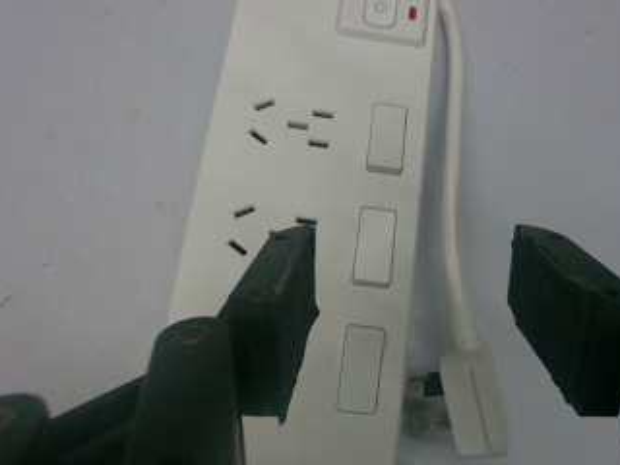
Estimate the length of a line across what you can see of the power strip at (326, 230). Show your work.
Physical span ≈ 8.5 cm
Endpoints: (191, 218), (417, 239)
Span in the image = √((417 - 191)² + (239 - 218)²) = 227 px
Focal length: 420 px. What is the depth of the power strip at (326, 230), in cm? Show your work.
Depth = focal length · physical span / span in the image = 420 · 8.5 / 227 = 15.7 cm
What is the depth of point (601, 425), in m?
0.177
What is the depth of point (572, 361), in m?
0.078
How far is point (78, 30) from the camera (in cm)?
19.3
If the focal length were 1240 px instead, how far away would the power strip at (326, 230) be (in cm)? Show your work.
Depth = focal length · physical span / span in the image = 1240 · 8.5 / 227 = 46.4 cm
